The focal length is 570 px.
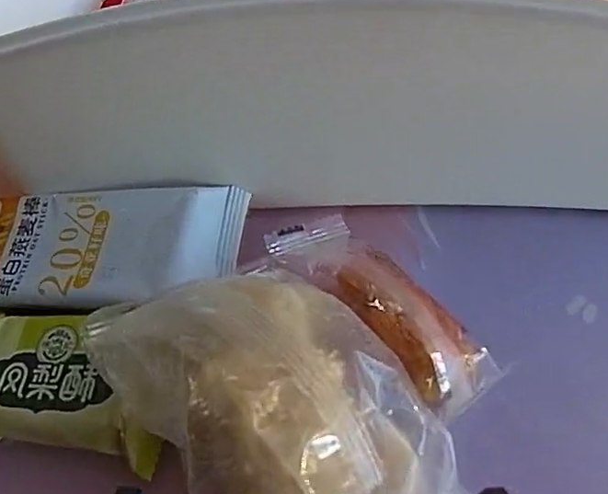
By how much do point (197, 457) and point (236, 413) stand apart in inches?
0.55

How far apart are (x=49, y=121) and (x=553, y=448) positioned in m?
0.177

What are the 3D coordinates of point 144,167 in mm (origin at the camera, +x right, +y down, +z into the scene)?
(-52, -27, 179)

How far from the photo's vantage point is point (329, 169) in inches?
7.11

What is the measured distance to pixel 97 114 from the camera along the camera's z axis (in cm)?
15.9

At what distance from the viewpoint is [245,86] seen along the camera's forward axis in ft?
0.501

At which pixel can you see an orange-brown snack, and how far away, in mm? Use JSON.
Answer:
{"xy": [390, 304], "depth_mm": 147}

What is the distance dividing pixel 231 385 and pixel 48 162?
11.0 centimetres

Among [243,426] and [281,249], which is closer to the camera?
[243,426]

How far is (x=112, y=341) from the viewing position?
130 millimetres

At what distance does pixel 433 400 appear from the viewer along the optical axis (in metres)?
0.133

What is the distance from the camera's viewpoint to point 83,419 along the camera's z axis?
13.5cm

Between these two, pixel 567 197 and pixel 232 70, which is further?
pixel 567 197

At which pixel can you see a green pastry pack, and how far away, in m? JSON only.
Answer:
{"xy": [51, 385], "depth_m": 0.143}

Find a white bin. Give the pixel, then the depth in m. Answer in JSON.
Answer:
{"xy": [400, 120], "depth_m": 0.162}

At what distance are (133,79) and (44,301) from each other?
0.073m

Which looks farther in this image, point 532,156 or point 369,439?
point 532,156

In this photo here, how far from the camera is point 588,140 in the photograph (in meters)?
0.161

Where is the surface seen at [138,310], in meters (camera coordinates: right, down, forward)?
(-0.041, 0.015, 0.136)

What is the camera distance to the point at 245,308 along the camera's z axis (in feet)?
0.429
